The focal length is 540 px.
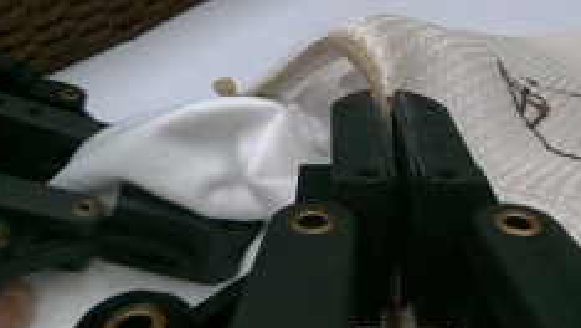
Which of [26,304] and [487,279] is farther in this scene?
[26,304]

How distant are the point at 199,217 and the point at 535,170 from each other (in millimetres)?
147

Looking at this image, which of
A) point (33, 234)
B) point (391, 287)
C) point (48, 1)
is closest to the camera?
point (391, 287)

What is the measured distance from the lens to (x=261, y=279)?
62 mm

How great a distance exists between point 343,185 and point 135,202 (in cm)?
10.3

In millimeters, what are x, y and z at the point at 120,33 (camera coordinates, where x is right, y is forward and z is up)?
(-121, 391, 94)

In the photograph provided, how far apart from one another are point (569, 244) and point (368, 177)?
2.8 centimetres

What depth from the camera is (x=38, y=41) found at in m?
0.36

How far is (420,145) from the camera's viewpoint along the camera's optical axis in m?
0.09

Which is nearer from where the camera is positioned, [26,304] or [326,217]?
[326,217]

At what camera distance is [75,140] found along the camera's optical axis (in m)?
0.17

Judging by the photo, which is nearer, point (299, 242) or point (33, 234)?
point (299, 242)

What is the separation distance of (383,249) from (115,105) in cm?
29.3

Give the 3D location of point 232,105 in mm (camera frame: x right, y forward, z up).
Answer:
(-17, 166, 18)

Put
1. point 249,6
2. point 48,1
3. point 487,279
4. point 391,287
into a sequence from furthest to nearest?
point 249,6, point 48,1, point 391,287, point 487,279

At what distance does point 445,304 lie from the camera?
80mm

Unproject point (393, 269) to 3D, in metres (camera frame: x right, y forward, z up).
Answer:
(0.016, 0.086, -0.017)

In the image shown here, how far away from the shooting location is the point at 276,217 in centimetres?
7.3

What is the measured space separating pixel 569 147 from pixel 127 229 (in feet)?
0.65

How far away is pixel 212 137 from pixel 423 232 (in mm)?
100

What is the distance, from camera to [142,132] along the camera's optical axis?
16.3 cm

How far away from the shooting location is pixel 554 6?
372mm

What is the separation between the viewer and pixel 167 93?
346 mm
